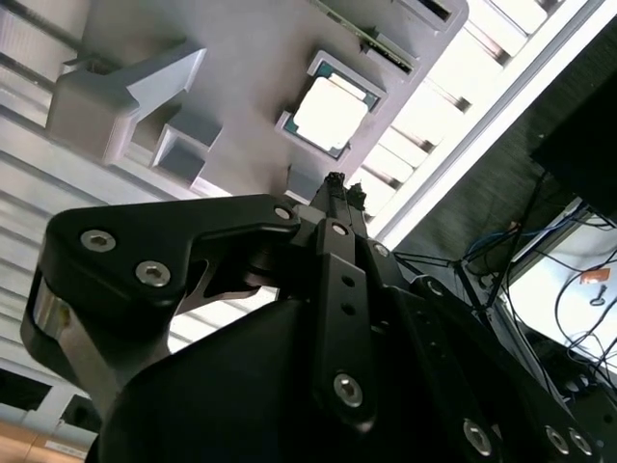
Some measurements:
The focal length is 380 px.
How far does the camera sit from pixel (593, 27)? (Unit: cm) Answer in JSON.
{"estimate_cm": 25.9}
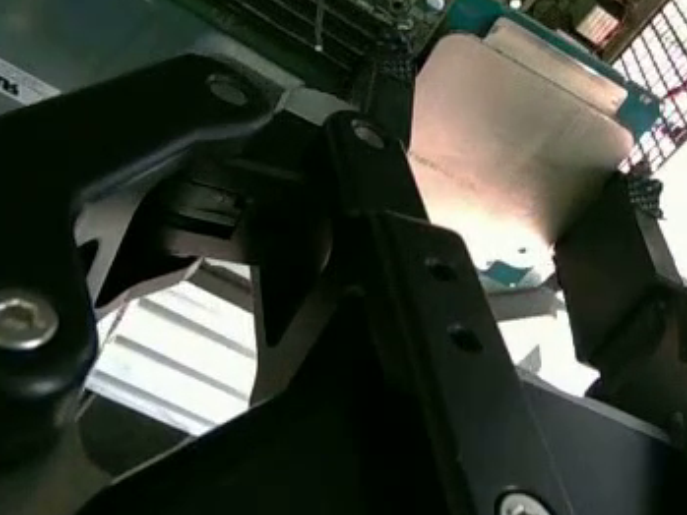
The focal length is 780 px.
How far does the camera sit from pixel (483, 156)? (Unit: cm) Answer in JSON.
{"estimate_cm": 14.3}
